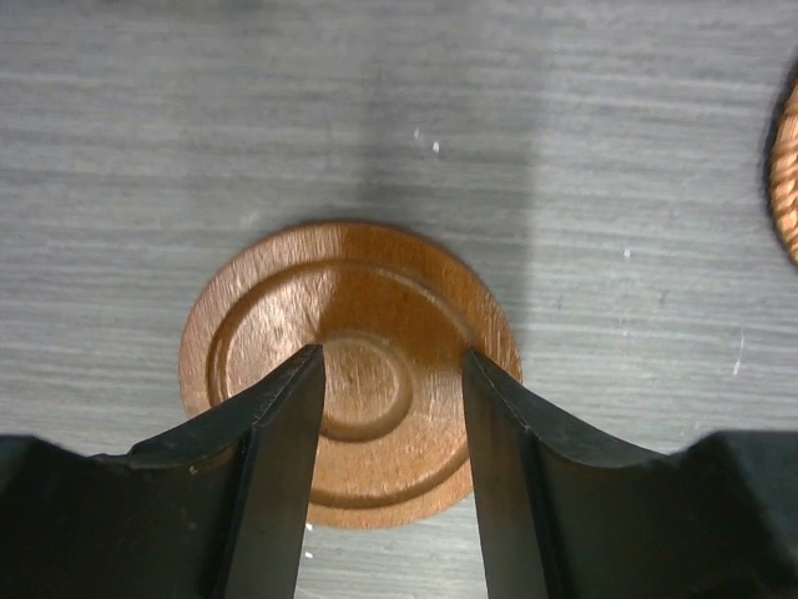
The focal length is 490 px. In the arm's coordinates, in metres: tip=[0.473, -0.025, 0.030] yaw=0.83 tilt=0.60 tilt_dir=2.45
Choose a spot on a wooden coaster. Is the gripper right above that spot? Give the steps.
Wooden coaster: at (394, 308)
Going straight down, the gripper lands at: (392, 352)
Error right in the image ≈ 0.001 m
Error up in the image ≈ 0.014 m
Image right, in the arm's axes = (cos(yaw), sin(yaw)) = (cos(0.83), sin(0.83)) = (0.675, 0.738)
Image up, in the arm's axes = (-sin(yaw), cos(yaw)) = (-0.738, 0.675)
Move = error right × image right + error up × image up = 0.001 × (0.675, 0.738) + 0.014 × (-0.738, 0.675) = (-0.010, 0.010) m
Target = tip + move = (0.473, -0.025) + (-0.010, 0.010) = (0.463, -0.015) m
Length of the move = √((-0.010)² + 0.010²) = 0.014 m
Lined up (within 0.02 m)? 0.014 < 0.02, so yes
